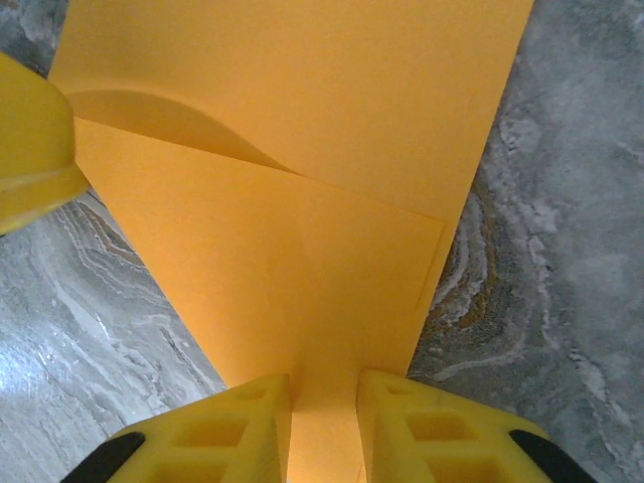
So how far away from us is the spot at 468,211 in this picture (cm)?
The depth is 7.6 centimeters.
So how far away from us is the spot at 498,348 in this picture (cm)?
The depth is 8.0 centimeters.
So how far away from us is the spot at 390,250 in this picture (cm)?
The depth is 8.1 centimeters.
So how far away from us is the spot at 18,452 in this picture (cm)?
The depth is 16.1 centimeters.
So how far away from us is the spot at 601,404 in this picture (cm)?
The depth is 7.6 centimeters.
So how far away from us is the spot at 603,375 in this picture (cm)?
The depth is 7.4 centimeters.
